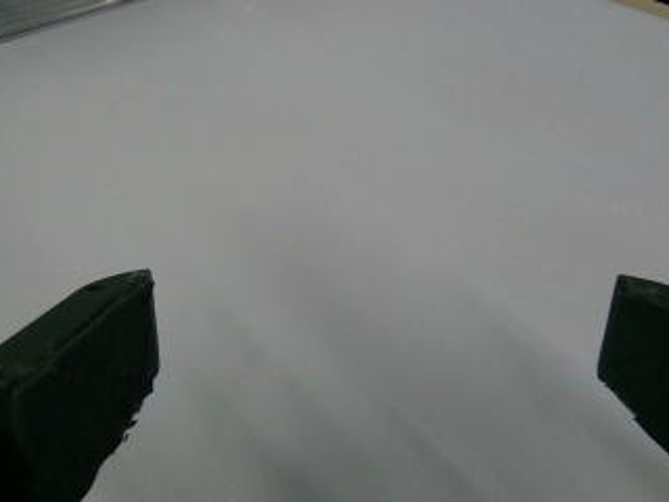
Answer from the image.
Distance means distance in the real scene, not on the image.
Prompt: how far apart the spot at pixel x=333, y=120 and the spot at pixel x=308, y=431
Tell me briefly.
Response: They're about 0.153 metres apart.

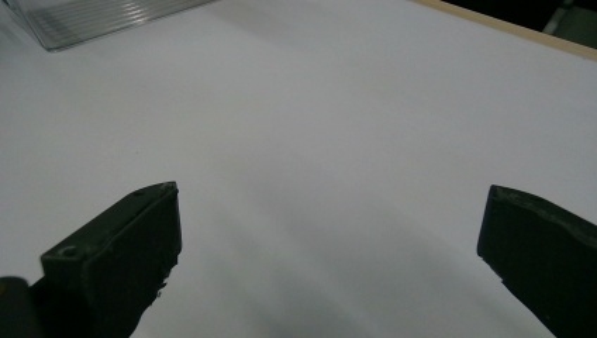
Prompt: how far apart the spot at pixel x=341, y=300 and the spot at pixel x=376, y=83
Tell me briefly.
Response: They're about 0.183 metres apart.

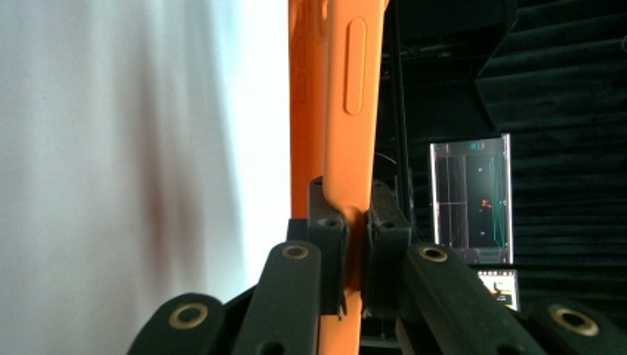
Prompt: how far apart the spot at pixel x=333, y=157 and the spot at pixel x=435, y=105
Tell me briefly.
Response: They're about 1.528 metres apart.

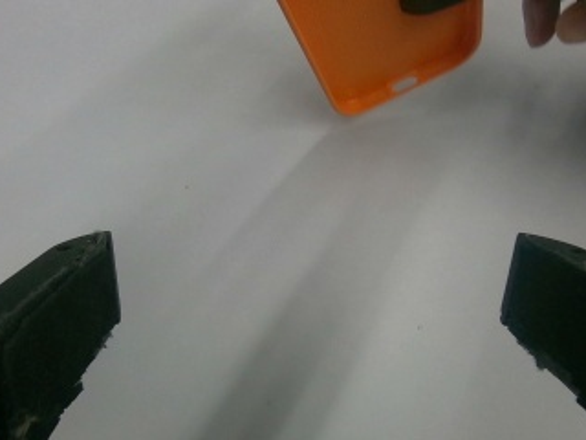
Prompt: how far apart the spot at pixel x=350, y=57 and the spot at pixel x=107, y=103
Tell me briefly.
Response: They're about 0.131 metres apart.

